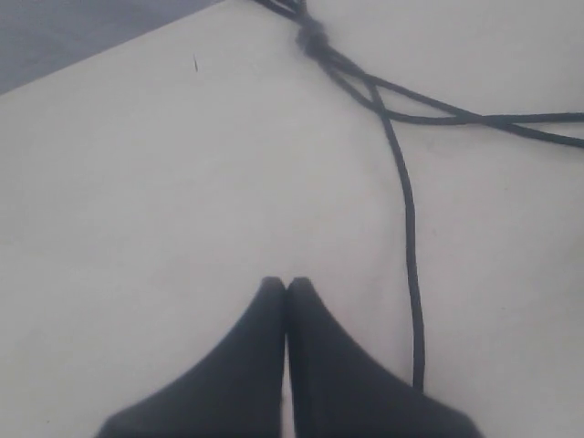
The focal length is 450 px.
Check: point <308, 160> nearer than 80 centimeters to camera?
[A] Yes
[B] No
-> [A] Yes
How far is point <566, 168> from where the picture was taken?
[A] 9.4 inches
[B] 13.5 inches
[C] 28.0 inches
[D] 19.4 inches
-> [B] 13.5 inches
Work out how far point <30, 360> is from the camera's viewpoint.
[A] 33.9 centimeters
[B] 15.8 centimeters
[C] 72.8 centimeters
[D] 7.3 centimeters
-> [A] 33.9 centimeters
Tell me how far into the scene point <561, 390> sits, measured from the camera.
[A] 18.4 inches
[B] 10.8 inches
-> [B] 10.8 inches
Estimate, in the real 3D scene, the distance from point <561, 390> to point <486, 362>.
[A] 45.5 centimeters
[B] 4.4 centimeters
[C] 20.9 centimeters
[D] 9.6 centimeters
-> [B] 4.4 centimeters
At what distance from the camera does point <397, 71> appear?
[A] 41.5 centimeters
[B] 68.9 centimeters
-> [A] 41.5 centimeters
